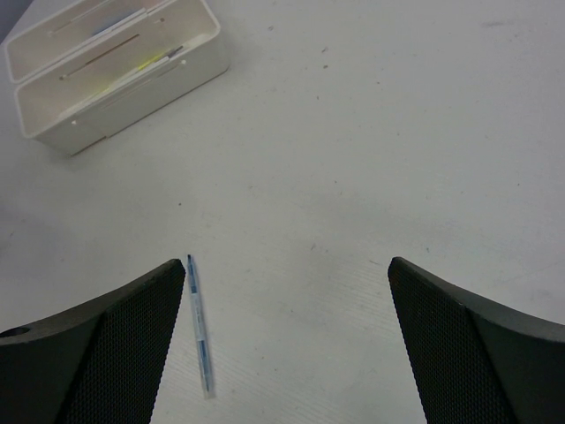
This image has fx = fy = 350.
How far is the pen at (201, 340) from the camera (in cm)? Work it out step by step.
Real span ≈ 14.5 cm
Opposite edges: (190, 254), (210, 398)
Span in the image = √((210 − 190)² + (398 − 254)²) = 145 px
Distance = focal length × real span / span in the image = 350 × 14.5 / 145 = 35.0 cm
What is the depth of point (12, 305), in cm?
40.7
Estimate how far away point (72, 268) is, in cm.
40.8
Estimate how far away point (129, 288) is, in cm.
10.9
